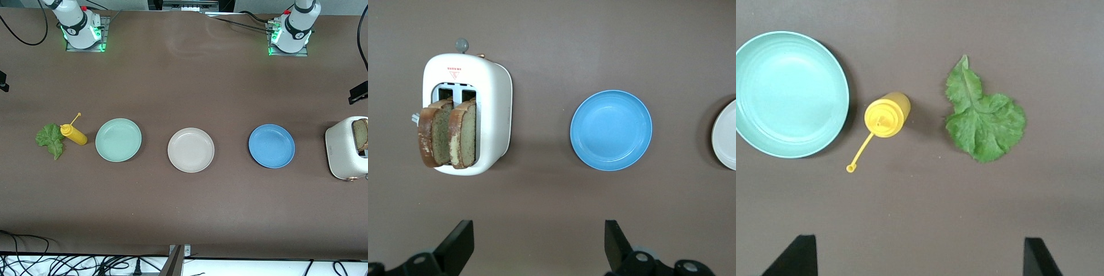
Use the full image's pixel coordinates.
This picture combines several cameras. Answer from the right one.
**Is the green lettuce leaf @ [986, 120] less than 200 mm from the gripper's fingertips?**
No

**What translation, sideways and vertical only, points the jaws at the yellow squeeze bottle @ [887, 115] (mm)?**
Left: 57 mm, up: 31 mm

